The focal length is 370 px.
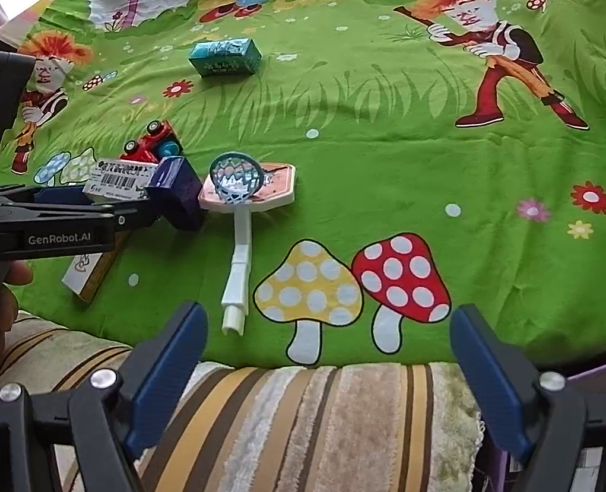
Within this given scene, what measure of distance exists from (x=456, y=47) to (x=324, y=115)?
157 millimetres

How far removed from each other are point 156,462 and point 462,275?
182 millimetres

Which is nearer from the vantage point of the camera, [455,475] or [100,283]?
[455,475]

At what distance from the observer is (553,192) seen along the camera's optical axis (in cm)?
20.2

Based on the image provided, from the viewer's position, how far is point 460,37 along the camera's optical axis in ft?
0.991

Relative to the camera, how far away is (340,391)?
15.0 cm

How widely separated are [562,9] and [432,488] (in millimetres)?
389

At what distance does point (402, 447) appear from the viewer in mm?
125

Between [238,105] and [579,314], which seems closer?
[579,314]

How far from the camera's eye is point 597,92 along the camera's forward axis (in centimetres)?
20.7

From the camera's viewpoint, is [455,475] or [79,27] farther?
[79,27]

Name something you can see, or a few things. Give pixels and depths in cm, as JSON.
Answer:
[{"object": "striped towel", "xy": [313, 460], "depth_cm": 11.9}]

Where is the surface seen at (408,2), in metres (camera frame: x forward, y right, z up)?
(0.343, 0.120, 0.281)

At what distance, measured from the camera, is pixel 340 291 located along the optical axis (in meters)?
0.212

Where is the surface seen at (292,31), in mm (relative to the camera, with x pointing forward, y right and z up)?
(370, -15, 246)

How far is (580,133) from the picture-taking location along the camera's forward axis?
216 mm

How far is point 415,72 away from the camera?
0.287 meters

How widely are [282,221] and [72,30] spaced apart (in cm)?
52.6
